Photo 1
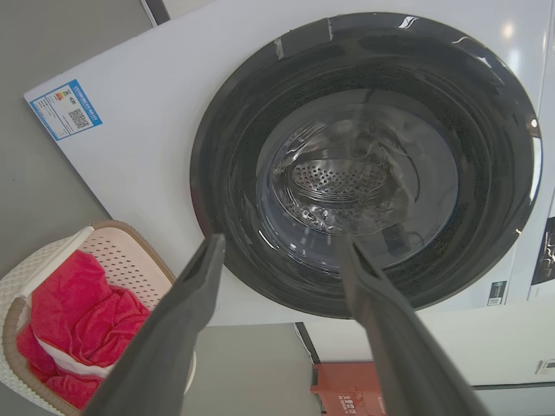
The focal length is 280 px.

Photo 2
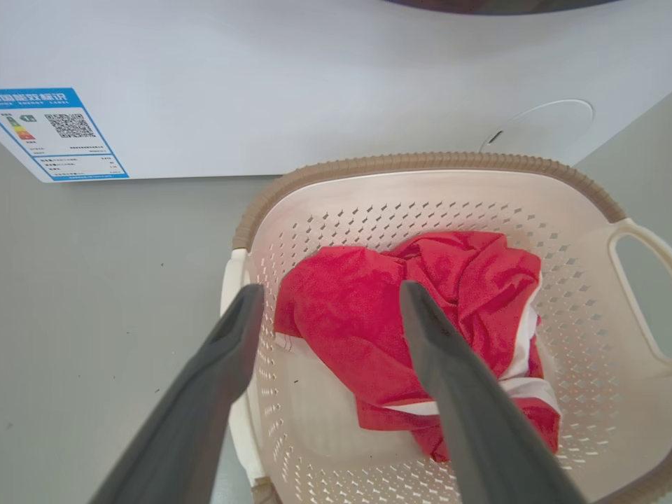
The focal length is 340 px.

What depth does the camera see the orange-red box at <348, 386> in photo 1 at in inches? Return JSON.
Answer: {"estimate_in": 58.1}
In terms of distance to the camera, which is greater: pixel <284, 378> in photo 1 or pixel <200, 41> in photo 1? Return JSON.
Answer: {"estimate": "pixel <284, 378> in photo 1"}
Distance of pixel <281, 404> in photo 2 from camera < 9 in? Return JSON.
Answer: {"estimate": false}
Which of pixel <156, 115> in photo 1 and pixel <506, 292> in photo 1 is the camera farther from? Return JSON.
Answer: {"estimate": "pixel <506, 292> in photo 1"}
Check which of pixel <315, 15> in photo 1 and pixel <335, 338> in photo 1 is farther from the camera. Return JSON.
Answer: {"estimate": "pixel <335, 338> in photo 1"}
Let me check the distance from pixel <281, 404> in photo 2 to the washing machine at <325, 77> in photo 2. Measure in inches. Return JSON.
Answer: {"estimate_in": 10.4}
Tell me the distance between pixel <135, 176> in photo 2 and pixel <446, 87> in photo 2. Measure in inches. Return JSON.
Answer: {"estimate_in": 12.3}
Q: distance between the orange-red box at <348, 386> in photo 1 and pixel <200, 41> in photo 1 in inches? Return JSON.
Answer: {"estimate_in": 66.1}
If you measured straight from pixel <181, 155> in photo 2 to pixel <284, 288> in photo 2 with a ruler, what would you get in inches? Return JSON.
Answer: {"estimate_in": 6.3}
